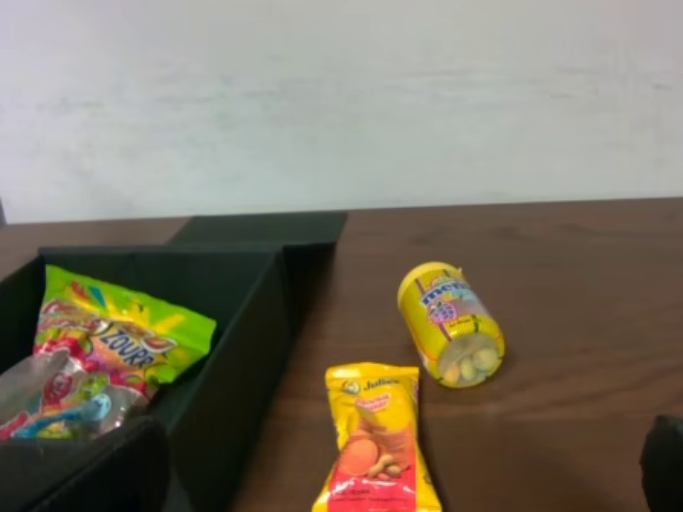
Question: A scan reads the image's pixels row by row starting from the top. Which does it reach first, the yellow peanut-butter packet located at (378,499) or the yellow canister?
Answer: The yellow canister.

Question: If the picture were mirrored top-to-bottom, would the yellow peanut-butter packet located at (378,499) then sit nearer the bottom edge than the yellow canister?
Answer: No.

Question: Hit the yellow canister sideways toward the nearest side edge of the frame. Which way is that, right or left?
Answer: Right.

